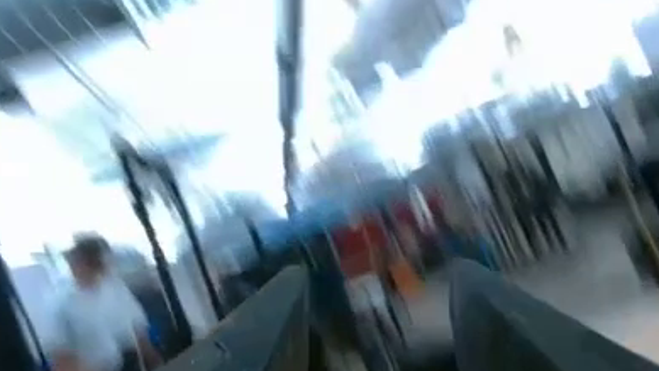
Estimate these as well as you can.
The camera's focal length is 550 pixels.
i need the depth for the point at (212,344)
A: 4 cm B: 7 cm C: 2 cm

B

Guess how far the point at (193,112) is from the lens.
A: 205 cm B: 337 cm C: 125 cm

B

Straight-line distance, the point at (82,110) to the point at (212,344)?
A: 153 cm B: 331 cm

B

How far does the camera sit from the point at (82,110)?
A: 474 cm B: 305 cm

B

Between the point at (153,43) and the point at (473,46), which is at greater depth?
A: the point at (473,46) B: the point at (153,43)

A

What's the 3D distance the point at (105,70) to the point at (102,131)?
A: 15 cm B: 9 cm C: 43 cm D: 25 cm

C

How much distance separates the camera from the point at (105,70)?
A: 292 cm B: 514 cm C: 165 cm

A

